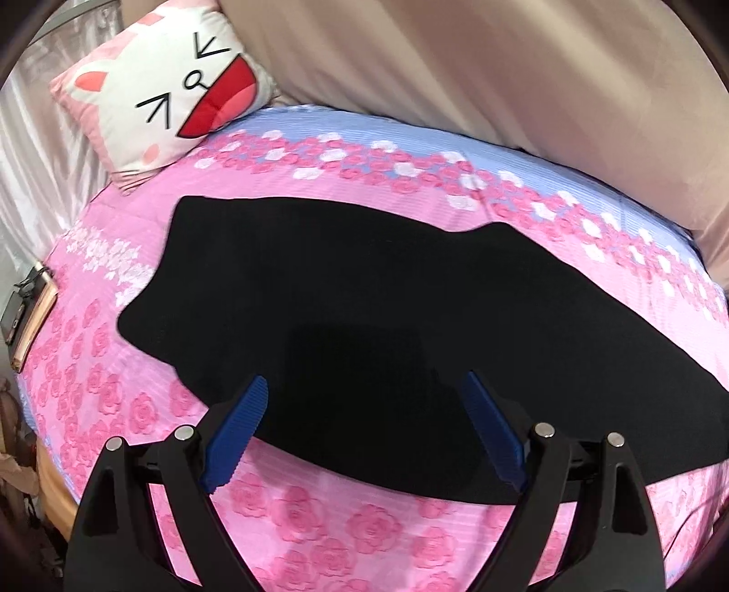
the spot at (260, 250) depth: 0.236 m
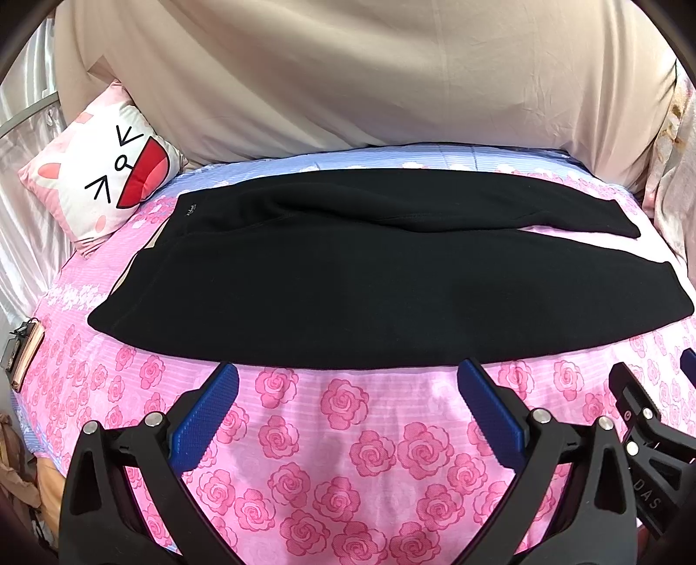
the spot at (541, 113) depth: 0.338 m
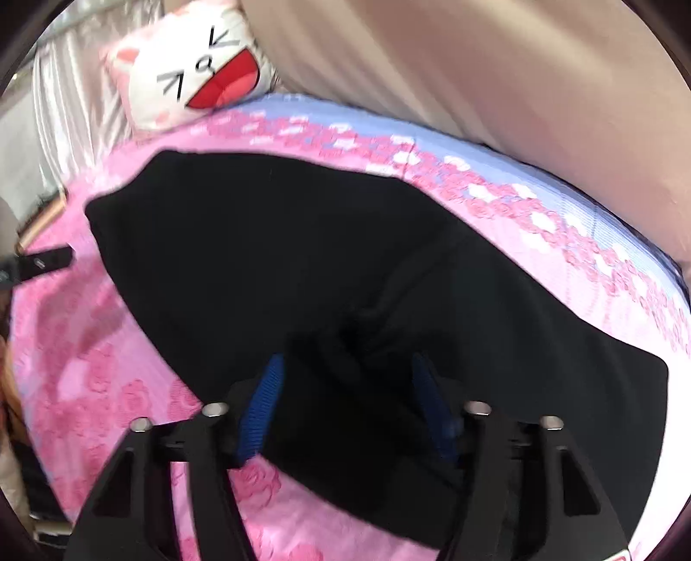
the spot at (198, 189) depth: 0.229 m
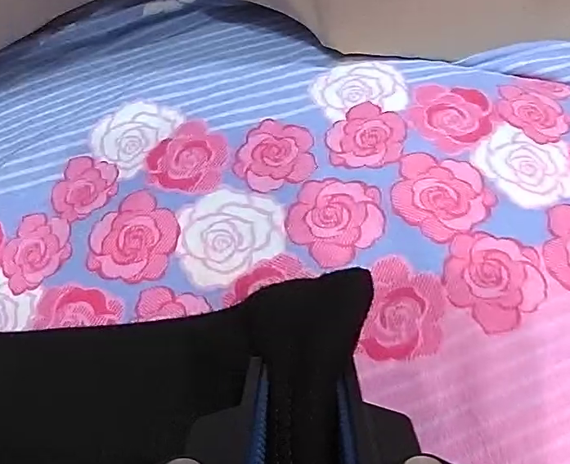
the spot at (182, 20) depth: 0.220 m
